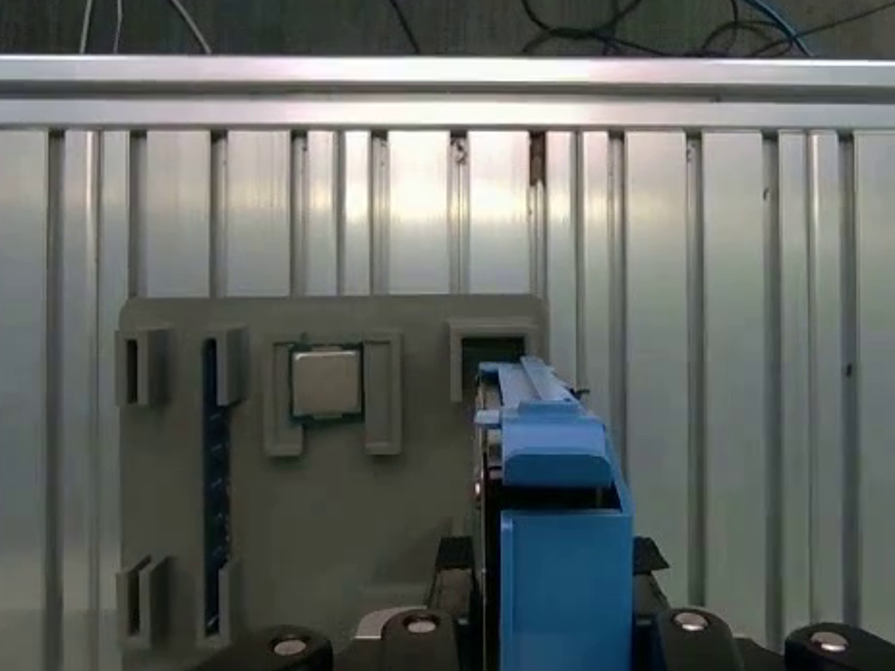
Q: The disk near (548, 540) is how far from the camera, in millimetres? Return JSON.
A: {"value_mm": 118}
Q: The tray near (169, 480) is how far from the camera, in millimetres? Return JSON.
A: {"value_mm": 368}
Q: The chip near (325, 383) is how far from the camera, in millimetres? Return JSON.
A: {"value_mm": 363}
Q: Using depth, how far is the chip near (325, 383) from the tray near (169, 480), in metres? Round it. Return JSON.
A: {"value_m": 0.09}
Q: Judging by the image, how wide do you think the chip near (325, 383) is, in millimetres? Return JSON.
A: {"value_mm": 31}
